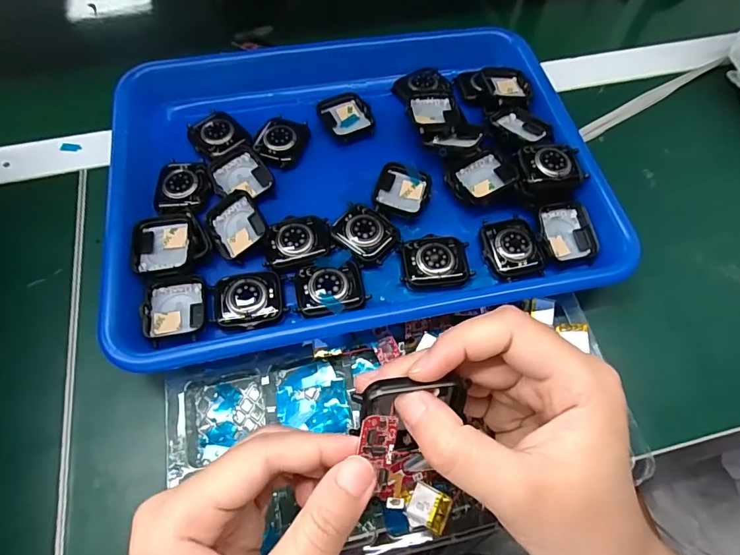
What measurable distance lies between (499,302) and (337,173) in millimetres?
149

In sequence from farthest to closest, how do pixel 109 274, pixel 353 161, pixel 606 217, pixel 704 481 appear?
1. pixel 704 481
2. pixel 353 161
3. pixel 606 217
4. pixel 109 274

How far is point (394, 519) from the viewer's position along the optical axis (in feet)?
0.765

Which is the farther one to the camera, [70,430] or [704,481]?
[704,481]

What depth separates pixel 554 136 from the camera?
0.331 metres

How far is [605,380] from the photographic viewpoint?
162 mm

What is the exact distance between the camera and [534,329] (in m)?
0.161

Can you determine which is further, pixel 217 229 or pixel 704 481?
pixel 704 481

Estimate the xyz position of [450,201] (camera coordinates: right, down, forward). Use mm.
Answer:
(58, -55, 315)

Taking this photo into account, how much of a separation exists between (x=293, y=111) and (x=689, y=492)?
0.766m

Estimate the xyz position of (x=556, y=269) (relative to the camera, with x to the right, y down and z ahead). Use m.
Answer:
(0.123, -0.005, 0.289)

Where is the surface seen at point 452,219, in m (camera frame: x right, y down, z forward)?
(0.058, -0.041, 0.311)

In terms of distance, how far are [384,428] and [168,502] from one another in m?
0.077

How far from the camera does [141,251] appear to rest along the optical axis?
27.9cm

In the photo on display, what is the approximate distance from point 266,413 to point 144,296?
0.339ft

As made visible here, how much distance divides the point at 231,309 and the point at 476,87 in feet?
0.868

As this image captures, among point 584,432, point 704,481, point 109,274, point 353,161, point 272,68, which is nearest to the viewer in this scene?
point 584,432

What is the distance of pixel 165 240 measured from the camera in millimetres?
286

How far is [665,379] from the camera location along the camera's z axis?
1.155 feet

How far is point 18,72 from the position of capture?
1.388 m

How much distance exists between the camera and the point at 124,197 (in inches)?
11.36

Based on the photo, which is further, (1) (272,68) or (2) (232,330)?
(1) (272,68)

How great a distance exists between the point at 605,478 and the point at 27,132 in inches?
73.69
